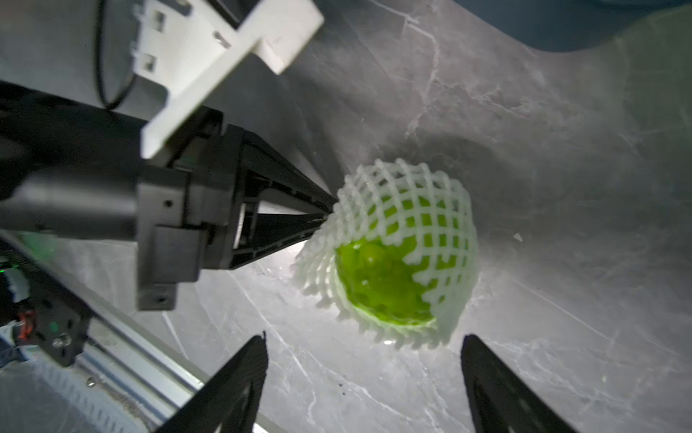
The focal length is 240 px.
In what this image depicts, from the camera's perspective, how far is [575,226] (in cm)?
15.1

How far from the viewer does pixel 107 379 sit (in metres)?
0.268

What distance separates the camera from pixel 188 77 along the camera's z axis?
97mm

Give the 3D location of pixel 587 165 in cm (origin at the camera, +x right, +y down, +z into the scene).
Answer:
(13.8, -2.6, 14.5)

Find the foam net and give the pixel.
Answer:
[422, 210]

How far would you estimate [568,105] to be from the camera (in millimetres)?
144

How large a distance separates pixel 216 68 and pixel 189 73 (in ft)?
0.042

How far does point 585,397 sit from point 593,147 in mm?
153

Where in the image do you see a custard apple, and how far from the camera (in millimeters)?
(377, 280), 112 millimeters

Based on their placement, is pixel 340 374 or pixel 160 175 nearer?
pixel 160 175

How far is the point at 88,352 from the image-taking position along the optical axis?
271 mm

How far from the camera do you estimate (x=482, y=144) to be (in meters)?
0.157

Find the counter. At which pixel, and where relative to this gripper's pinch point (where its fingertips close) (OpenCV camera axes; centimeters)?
(561, 150), offset (12.4, -8.5, 5.2)

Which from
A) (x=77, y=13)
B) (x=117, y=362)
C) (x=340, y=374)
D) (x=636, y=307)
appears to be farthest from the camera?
(x=117, y=362)

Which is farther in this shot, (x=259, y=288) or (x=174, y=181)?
(x=259, y=288)

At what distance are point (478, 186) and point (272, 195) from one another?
13.0 centimetres

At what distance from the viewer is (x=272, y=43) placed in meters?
0.096

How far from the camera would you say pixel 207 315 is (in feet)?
0.745

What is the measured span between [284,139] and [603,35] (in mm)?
205

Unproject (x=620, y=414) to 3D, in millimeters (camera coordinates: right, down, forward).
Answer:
(172, 125, 158)
